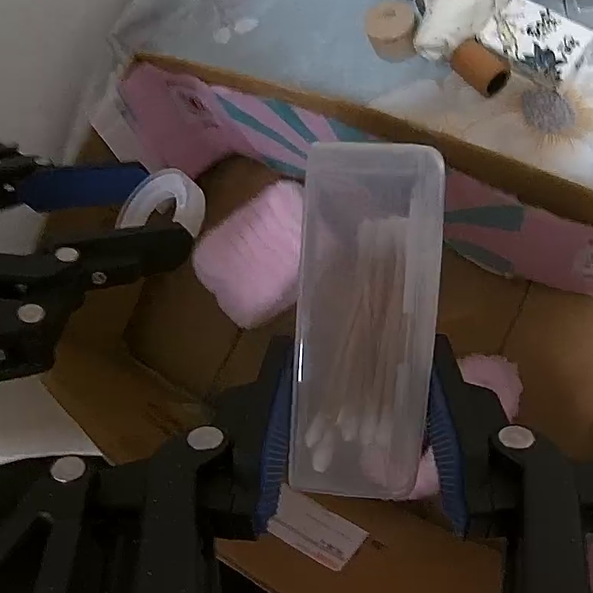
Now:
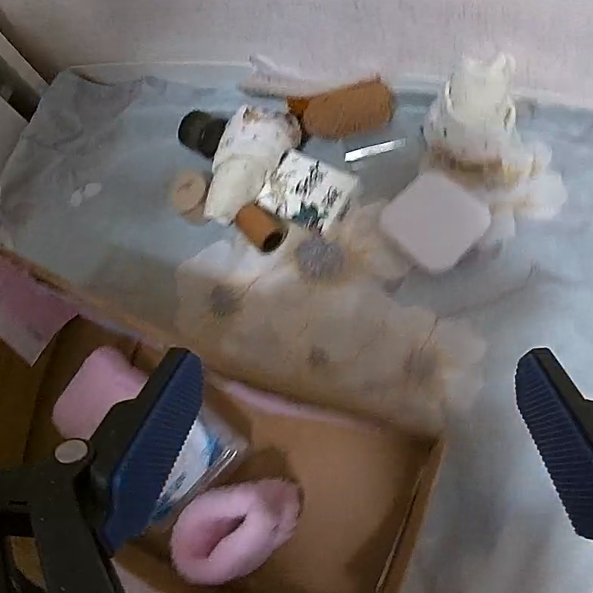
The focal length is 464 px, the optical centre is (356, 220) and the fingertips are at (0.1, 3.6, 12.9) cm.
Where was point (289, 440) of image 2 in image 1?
[511, 307]
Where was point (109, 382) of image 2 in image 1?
[283, 228]
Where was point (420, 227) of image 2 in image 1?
out of view
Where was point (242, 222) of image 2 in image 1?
[460, 59]
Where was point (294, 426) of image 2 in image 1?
[520, 290]
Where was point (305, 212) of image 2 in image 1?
[540, 54]
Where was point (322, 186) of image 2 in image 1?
[556, 32]
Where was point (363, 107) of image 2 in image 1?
out of view
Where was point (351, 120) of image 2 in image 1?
out of view
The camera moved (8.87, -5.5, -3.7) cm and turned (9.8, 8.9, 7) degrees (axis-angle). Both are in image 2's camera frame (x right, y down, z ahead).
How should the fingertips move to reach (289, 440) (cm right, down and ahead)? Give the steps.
In image 1: (511, 307)
Lens distortion: too large to triangulate
Estimated depth ≈ 24.3 cm
Right of the camera ≈ -3.8 cm
Down from the camera ≈ 12.7 cm
Offset = (right, down, depth) - fingertips = (-3.8, 12.7, 24.3) - (0.1, 3.6, 12.9) = (-3.9, 9.1, 11.4) cm
Is that point where the fingertips would close? no
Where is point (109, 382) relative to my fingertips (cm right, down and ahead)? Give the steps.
In image 1: (283, 228)
Lens distortion: too large to triangulate
Estimated depth ≈ 24.2 cm
Right of the camera ≈ -15.1 cm
Down from the camera ≈ 9.9 cm
Offset = (right, down, depth) - fingertips = (-15.1, 9.9, 24.2) - (0.1, 3.6, 12.9) = (-15.2, 6.3, 11.3) cm
Is that point where the fingertips would close? no
